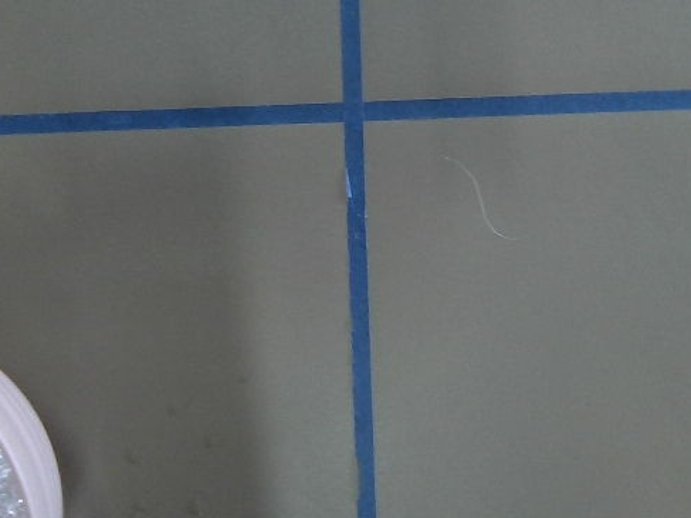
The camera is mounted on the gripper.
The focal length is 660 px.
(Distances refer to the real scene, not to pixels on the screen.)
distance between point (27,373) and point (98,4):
0.20 m.
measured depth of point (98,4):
0.33 m.
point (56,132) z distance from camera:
0.34 m.
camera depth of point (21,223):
0.34 m.
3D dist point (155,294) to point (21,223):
0.08 m.
